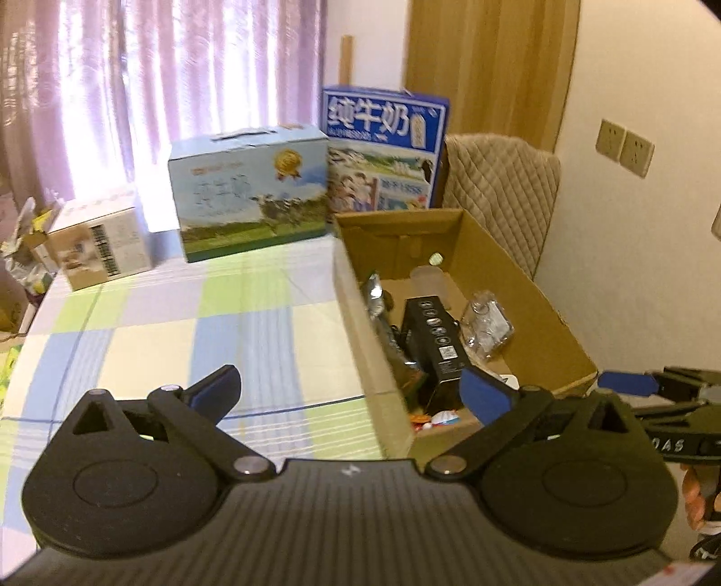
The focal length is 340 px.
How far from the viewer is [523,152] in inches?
28.06

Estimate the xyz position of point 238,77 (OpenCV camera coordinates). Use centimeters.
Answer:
(-46.7, -86.7, 114.2)

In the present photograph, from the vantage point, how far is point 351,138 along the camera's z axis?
568 mm

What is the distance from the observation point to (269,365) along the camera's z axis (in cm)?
41.9

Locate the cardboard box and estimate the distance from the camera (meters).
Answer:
[517, 288], 0.396 meters

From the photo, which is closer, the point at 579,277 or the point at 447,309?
the point at 447,309

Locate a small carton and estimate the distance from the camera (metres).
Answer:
(99, 243), 0.459 metres

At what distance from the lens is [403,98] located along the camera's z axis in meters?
0.499

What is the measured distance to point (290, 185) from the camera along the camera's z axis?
0.555 m

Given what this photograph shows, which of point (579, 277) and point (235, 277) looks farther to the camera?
point (579, 277)

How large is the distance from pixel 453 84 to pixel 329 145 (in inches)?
12.34

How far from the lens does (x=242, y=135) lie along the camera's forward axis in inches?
20.66

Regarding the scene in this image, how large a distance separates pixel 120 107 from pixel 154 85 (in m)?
0.176

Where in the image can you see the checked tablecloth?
[216,325]

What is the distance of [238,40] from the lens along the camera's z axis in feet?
3.400

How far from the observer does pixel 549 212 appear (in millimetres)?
833

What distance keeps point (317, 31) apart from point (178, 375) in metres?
1.330

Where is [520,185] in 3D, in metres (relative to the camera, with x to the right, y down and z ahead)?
(0.434, -0.260, 0.758)

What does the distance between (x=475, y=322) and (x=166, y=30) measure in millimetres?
1480

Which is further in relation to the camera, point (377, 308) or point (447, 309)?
point (447, 309)
